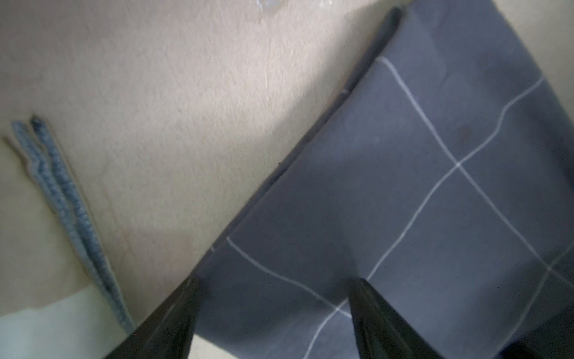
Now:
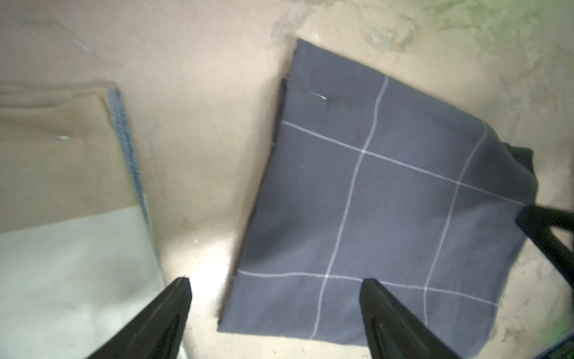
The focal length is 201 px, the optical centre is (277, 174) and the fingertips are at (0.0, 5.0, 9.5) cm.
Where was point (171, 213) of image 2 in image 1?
[146, 275]
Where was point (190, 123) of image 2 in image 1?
[156, 151]
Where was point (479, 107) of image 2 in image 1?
out of view
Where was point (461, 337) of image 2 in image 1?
out of view
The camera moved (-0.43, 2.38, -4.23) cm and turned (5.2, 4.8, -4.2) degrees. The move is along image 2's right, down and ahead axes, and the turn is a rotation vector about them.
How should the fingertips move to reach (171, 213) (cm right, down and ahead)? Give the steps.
Same point in image 1: (146, 275)
Lens distortion: small
Corrected for the turn = (146, 275) rotated by (-5.2, -4.8, 4.2) degrees = (104, 295)
Disparity in y = 295 − 213 = 82 px
Pixels from centre = 295 − 174 = 121 px
Depth = (focal length × move down − pixels from centre × move ahead) ÷ disparity = (201 × 2.38 − 121 × (-4.23)) ÷ 82 = (478.38 − (-511.83)) ÷ 82 = 990.21 ÷ 82 = 12.1 cm
Right of the camera = (x − centre x) × depth ÷ focal length = (171 − 277) × 12.1 ÷ 201 = -6.4 cm
Down from the camera = (y − centre y) × depth ÷ focal length = (213 − 174) × 12.1 ÷ 201 = 2.3 cm
Offset = (right, down, depth) − fingertips = (-6.4, 2.3, 12.1) − (0.0, 5.0, 9.5) = (-6.4, -2.7, 2.6) cm
Would closing now pinch that exact spot? no
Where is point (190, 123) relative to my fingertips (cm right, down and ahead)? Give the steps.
Same point in image 1: (156, 151)
Lens distortion: small
Corrected for the turn = (156, 151) rotated by (-5.2, -4.8, 4.2) degrees = (134, 159)
Disparity in x = 134 − 190 = -56 px
Pixels from centre = 134 − 277 = -143 px
Depth = (focal length × move right − pixels from centre × move ahead) ÷ disparity = (201 × (-0.43) − (-143) × (-4.23)) ÷ (-56) = (-86.43 − 604.89) ÷ (-56) = -691.32 ÷ (-56) = 12.3 cm
Right of the camera ≈ -5.3 cm
Down from the camera ≈ -2.9 cm
Offset = (right, down, depth) − fingertips = (-5.3, -2.9, 12.3) − (0.0, 5.0, 9.5) = (-5.3, -7.9, 2.8) cm
Would closing now pinch that exact spot? no
